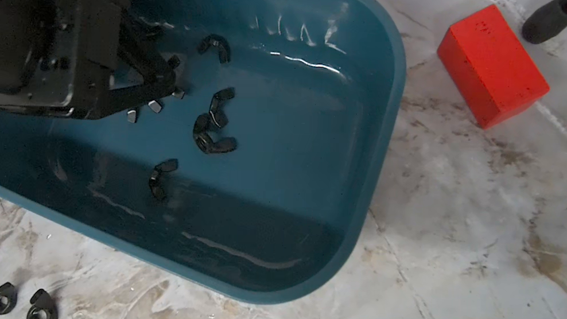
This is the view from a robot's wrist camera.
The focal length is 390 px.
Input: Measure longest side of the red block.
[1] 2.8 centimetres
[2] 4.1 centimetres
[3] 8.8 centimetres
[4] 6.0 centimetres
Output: 4
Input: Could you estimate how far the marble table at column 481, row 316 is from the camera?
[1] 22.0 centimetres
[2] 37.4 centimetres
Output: 1
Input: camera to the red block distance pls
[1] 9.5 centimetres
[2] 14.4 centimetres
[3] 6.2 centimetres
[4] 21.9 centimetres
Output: 4
